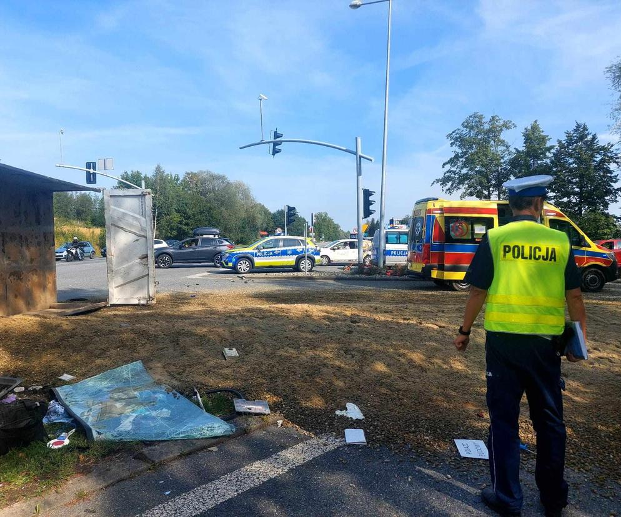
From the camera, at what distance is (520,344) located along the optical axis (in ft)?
8.75

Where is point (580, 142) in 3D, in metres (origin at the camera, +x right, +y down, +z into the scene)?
(17.09, -7.39, 30.09)

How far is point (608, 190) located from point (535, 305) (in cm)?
3162

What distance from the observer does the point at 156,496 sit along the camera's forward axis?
2.93m

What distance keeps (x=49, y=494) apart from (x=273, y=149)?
19995 mm

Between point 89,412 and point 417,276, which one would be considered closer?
point 89,412

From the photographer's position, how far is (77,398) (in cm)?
441

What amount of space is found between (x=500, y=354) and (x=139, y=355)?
429 cm

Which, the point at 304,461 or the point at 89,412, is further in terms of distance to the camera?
the point at 89,412

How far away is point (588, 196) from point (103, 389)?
3162 centimetres

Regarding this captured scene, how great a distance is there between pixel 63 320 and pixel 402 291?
30.0ft

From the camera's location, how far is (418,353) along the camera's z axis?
577 cm

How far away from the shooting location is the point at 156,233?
70438mm

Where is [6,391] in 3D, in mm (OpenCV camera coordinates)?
(-2949, 1294, 4605)

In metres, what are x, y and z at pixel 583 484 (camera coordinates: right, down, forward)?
(1.78, 1.47, 3.09)

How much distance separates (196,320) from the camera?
7191 millimetres

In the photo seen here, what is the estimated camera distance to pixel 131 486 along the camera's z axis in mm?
3049

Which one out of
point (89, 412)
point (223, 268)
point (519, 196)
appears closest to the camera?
point (519, 196)

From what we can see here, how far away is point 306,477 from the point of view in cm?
315

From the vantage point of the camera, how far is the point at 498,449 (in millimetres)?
2723

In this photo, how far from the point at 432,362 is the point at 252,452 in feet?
9.00

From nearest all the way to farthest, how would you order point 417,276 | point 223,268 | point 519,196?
1. point 519,196
2. point 417,276
3. point 223,268

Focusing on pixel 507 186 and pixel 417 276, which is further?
pixel 417 276
